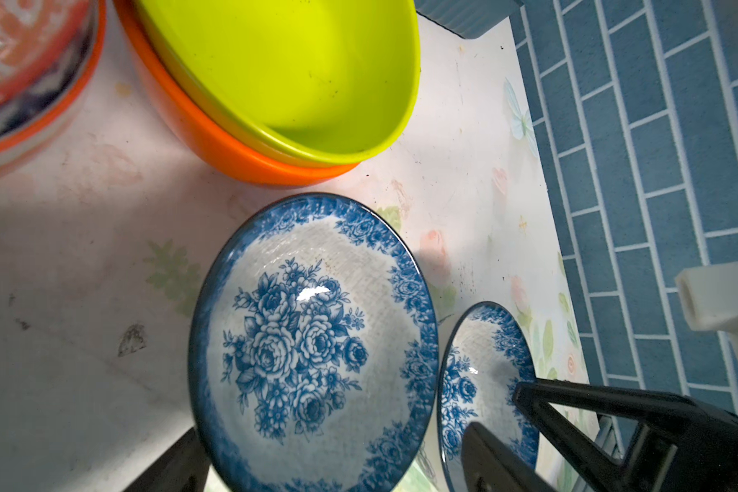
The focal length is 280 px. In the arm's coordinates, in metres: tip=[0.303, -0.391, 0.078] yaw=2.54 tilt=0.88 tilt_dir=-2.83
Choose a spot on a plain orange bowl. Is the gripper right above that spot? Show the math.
Plain orange bowl: at (220, 135)
Where the gripper would land: (286, 405)
Offset right in the image ≈ -0.042 m
Offset up in the image ≈ 0.089 m
Image right, in the arm's axes = (cos(yaw), sin(yaw)) = (cos(2.54), sin(2.54)) = (-0.824, 0.566)
Image up, in the arm's axes = (-sin(yaw), cos(yaw)) = (-0.566, -0.824)
Move = offset right · image right + offset up · image up = -0.042 · (-0.824, 0.566) + 0.089 · (-0.566, -0.824) = (-0.016, -0.097) m
Target = tip + move = (0.303, -0.391) + (-0.016, -0.097) = (0.287, -0.488) m
Length of the move = √((-0.016)² + (-0.097)²) = 0.098 m
Lined up (within 0.02 m)? 0.098 ≥ 0.02, so no
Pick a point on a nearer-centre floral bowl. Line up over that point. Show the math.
Nearer-centre floral bowl: at (312, 344)
Where the gripper would land: (286, 405)
Offset right in the image ≈ 0.016 m
Offset up in the image ≈ 0.023 m
Image right, in the arm's axes = (cos(yaw), sin(yaw)) = (cos(2.54), sin(2.54)) = (-0.824, 0.566)
Image up, in the arm's axes = (-sin(yaw), cos(yaw)) = (-0.566, -0.824)
Move = offset right · image right + offset up · image up = 0.016 · (-0.824, 0.566) + 0.023 · (-0.566, -0.824) = (-0.026, -0.010) m
Target = tip + move = (0.303, -0.391) + (-0.026, -0.010) = (0.277, -0.401) m
Length of the move = √((-0.026)² + (-0.010)²) = 0.028 m
Lined up before moving (within 0.02 m)? 0.028 ≥ 0.02, so no
